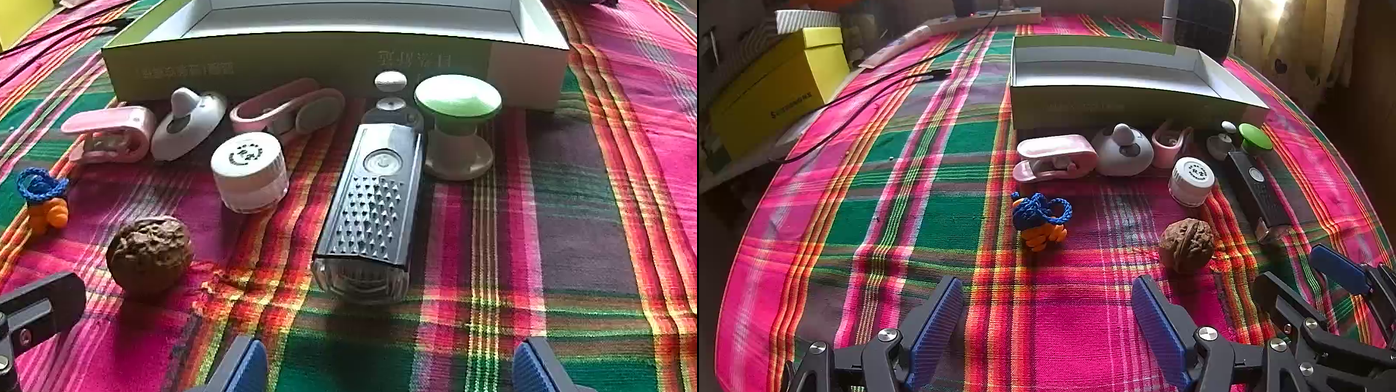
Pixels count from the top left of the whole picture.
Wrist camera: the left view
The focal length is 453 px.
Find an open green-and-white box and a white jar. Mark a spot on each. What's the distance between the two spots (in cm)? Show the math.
Open green-and-white box: at (339, 32), depth ~ 18.7 cm
White jar: at (249, 174), depth ~ 15.0 cm
Offset across the image ~ 7.4 cm
Depth offset = 18.7 - 15.0 = 3.7 cm
Distance = sqrt(offset across the image**2 + depth offset**2) = sqrt(7.4**2 + 3.7**2) = 8.3 cm
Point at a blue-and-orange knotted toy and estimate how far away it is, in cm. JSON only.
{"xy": [44, 196], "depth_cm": 14.4}
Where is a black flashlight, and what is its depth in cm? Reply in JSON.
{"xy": [370, 207], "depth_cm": 13.3}
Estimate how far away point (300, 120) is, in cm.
18.5
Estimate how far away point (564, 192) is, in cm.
17.2
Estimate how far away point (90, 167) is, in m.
0.185
